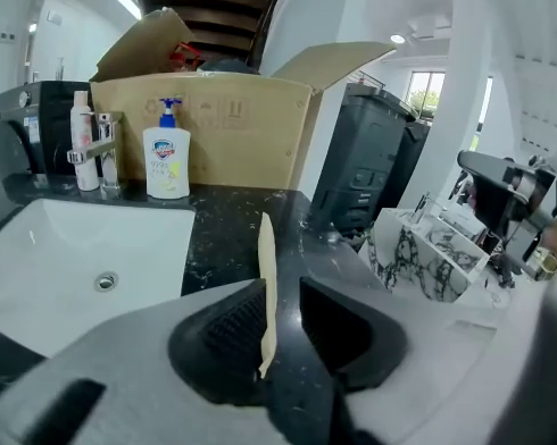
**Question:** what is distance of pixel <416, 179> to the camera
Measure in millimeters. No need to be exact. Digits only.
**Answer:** 949

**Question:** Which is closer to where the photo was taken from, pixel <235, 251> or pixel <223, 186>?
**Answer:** pixel <235, 251>

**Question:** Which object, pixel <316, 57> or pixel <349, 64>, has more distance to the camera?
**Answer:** pixel <316, 57>

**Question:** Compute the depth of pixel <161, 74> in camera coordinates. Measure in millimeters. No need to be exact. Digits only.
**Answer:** 222

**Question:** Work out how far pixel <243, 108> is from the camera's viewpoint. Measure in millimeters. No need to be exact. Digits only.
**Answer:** 306

